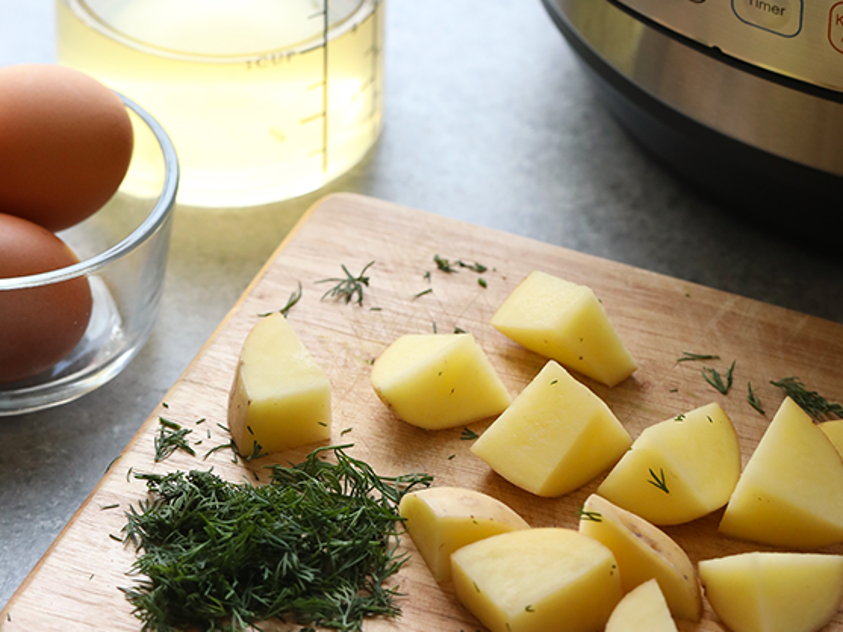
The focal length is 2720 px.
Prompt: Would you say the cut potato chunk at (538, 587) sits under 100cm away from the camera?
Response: Yes.

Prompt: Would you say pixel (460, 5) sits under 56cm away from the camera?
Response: No.

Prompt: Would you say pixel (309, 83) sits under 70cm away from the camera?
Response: No.

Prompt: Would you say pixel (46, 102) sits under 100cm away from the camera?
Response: Yes.

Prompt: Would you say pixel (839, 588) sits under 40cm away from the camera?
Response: No.

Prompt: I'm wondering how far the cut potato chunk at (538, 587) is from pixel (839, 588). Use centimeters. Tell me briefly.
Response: The cut potato chunk at (538, 587) lies at a distance from pixel (839, 588) of about 8.1cm.

